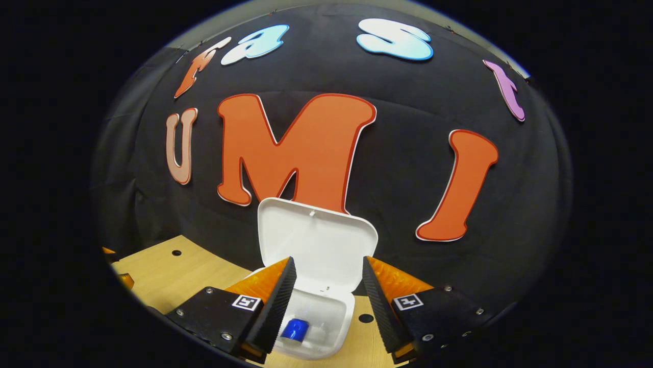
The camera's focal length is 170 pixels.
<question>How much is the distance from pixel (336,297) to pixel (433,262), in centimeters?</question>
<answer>Approximately 30.9 centimeters.</answer>
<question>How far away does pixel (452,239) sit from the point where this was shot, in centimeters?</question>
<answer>Approximately 31.3 centimeters.</answer>
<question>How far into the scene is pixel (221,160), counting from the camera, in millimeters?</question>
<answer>Approximately 346 millimeters.</answer>
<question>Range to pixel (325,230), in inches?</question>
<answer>Approximately 8.9 inches.</answer>
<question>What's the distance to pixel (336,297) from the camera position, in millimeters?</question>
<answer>Approximately 241 millimeters.</answer>
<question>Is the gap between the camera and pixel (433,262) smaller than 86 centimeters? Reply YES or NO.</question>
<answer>YES.</answer>
